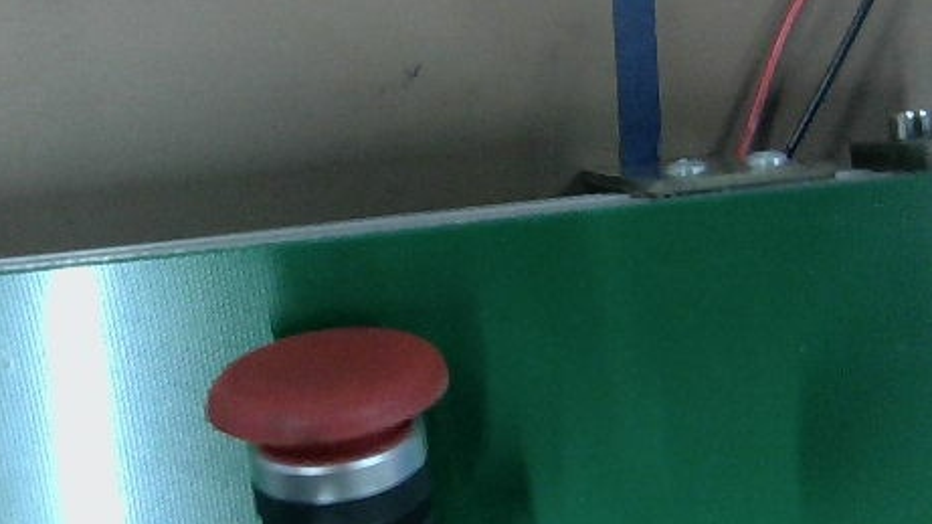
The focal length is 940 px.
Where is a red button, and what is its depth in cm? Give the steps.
Pixel: (328, 395)
Edges: (211, 394), (443, 394)
Size in the image = 443 − 211 = 232 px
Real size ≈ 3.9 cm
Depth = focal length × real size ÷ size in the image = 940 × 3.9 ÷ 232 = 15.8 cm
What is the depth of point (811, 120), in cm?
22.1
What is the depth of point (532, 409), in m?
0.173
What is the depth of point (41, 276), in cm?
17.4
